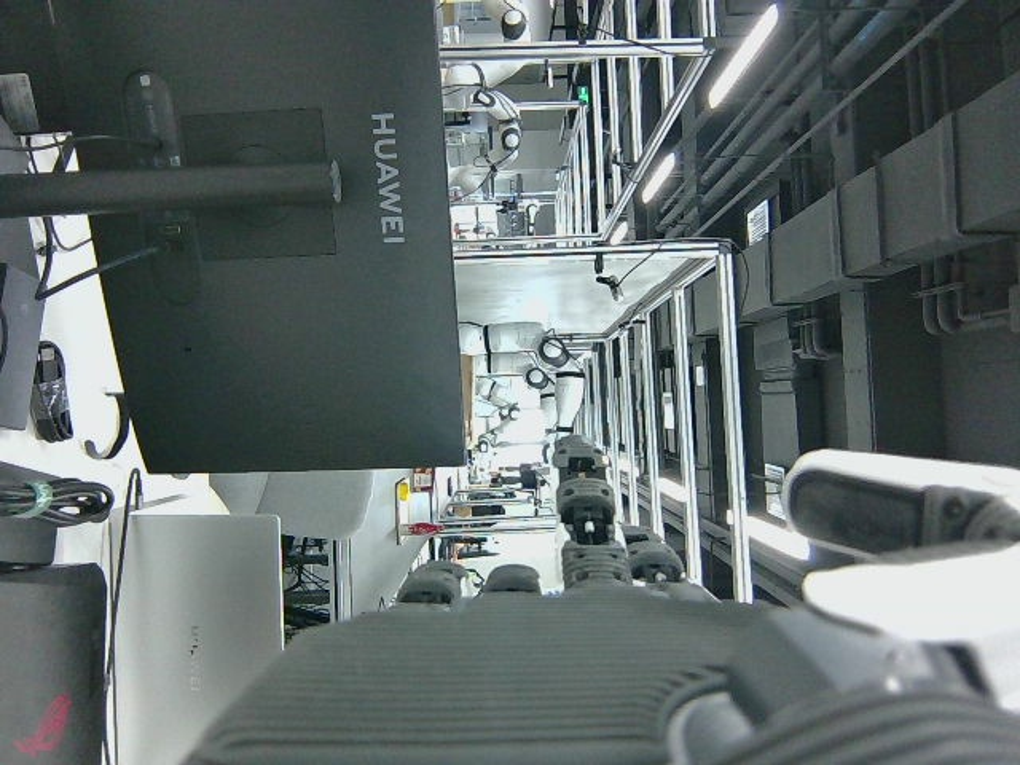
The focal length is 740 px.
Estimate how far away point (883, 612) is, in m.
0.08
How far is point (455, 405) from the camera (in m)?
0.68
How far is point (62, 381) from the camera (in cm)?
71.5
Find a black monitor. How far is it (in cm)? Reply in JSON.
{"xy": [284, 333], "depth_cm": 66.2}
